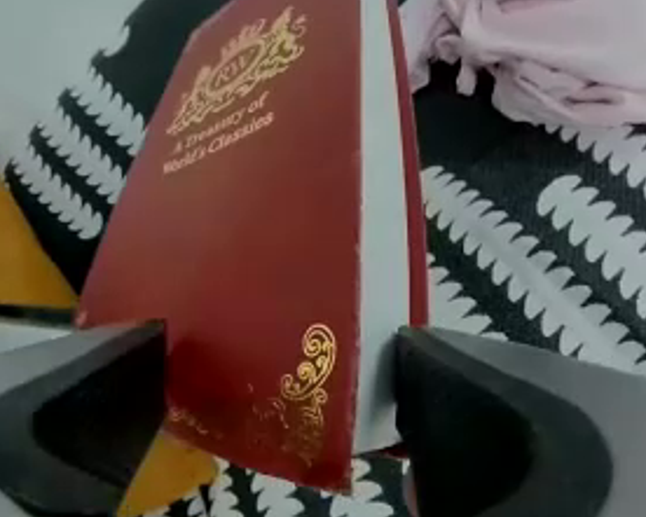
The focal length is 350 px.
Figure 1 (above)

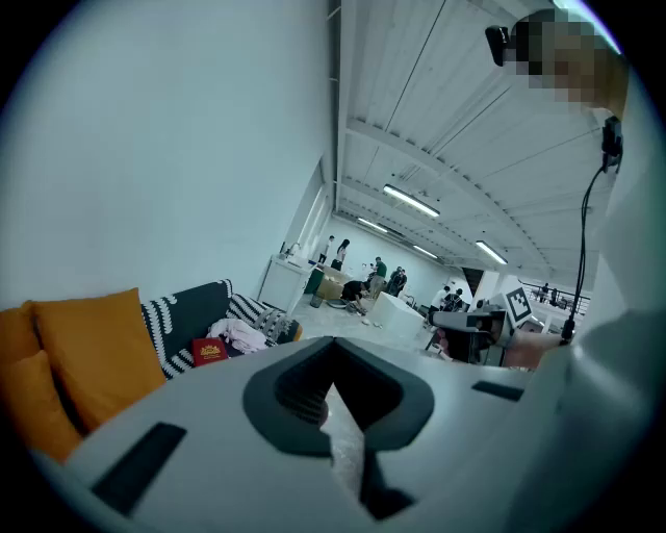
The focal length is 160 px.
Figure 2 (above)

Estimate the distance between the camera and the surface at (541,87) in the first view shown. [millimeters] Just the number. 243
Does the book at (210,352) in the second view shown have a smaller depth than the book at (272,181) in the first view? no
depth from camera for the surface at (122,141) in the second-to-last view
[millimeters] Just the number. 364
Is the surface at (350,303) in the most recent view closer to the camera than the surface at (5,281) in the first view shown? no
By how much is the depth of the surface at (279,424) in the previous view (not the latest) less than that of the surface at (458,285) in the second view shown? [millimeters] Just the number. 4773
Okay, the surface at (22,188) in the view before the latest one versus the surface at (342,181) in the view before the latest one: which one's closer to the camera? surface at (342,181) in the view before the latest one
